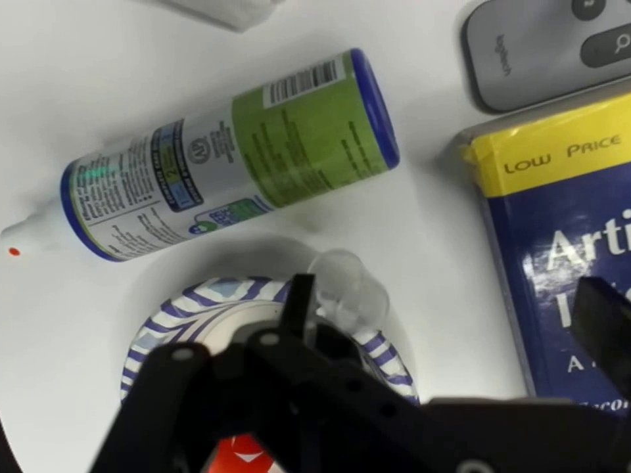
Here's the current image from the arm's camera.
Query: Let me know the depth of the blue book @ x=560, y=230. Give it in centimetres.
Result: Estimated at 18.0 centimetres.
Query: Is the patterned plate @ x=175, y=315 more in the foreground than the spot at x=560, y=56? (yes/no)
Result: no
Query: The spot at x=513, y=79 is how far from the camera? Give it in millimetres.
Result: It's 201 millimetres away.
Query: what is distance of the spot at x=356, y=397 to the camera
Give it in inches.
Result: 3.4 inches, roughly.
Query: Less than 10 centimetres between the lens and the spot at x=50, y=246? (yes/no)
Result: no
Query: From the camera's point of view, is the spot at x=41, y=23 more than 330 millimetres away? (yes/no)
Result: no
